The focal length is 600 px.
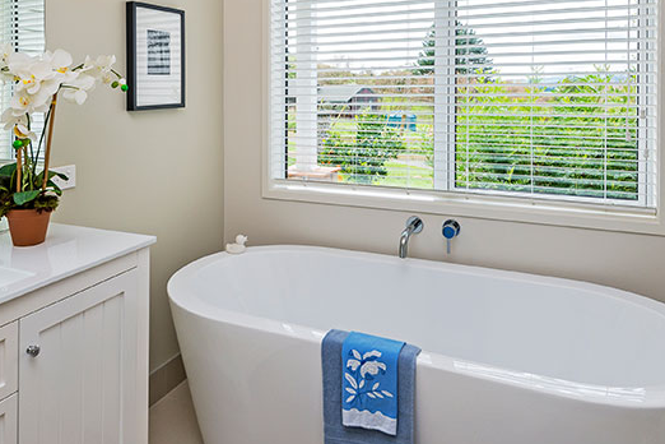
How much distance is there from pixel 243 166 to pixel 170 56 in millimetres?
732

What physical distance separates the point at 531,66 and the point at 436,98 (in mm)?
431

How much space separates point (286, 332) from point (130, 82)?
126 cm

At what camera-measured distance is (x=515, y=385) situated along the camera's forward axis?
167 centimetres

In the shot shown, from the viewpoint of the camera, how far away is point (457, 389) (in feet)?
5.69

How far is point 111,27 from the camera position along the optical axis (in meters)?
2.31

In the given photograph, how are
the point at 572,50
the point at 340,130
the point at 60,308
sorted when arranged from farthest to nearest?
the point at 340,130, the point at 572,50, the point at 60,308

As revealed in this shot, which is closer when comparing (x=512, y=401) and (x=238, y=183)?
(x=512, y=401)

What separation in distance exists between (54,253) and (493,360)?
5.76 feet

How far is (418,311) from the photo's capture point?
2.68 m

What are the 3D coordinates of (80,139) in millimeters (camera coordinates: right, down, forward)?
(-961, -313, 2222)

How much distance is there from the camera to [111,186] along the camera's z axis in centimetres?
240

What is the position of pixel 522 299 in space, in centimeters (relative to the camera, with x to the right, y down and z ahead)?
(76, 30, 250)

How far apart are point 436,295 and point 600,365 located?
0.66 meters

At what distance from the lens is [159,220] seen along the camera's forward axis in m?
2.72

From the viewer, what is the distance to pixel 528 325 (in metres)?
2.50

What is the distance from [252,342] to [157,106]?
1.20 metres

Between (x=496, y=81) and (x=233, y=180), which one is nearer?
(x=496, y=81)

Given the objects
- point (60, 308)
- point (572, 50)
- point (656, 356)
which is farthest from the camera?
point (572, 50)

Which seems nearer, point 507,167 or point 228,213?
point 507,167

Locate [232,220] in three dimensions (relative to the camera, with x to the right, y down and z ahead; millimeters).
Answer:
(-541, -12, 3220)

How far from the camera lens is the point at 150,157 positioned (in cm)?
262

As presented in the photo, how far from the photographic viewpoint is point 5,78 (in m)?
1.78
